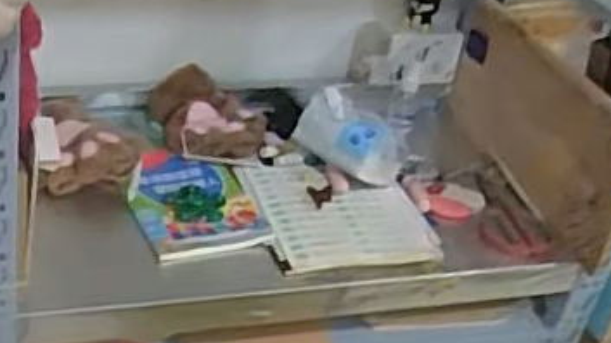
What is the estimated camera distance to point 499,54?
1361 millimetres

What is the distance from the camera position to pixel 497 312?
1.262 meters

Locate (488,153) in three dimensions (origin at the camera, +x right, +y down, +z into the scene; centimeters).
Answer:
(24.9, -2.4, 136.2)

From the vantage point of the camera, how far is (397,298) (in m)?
1.161

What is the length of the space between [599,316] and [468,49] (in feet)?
1.383

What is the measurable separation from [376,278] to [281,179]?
18.2cm

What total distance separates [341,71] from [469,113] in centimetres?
19.4

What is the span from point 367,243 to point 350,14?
37.7 centimetres

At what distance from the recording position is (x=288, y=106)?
129.6 cm

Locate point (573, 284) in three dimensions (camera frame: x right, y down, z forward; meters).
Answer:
(0.336, 0.144, 1.258)

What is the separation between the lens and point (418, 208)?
1.252 m

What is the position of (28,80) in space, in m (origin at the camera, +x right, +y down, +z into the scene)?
(-0.258, -0.085, 0.882)

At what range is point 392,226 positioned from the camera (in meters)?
1.198

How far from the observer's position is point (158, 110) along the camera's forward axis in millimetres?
1274

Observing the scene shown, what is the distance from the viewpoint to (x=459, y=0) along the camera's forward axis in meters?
1.462

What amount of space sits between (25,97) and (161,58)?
18.00 inches

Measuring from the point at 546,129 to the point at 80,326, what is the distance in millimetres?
645

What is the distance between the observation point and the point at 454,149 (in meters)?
1.465
